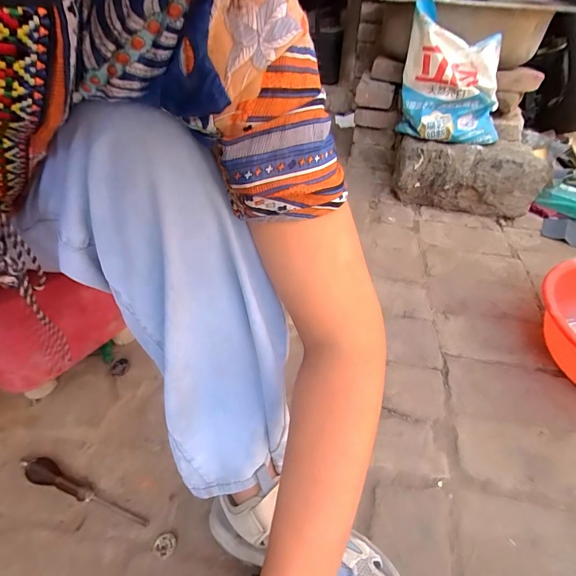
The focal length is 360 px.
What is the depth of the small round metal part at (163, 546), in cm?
46.0
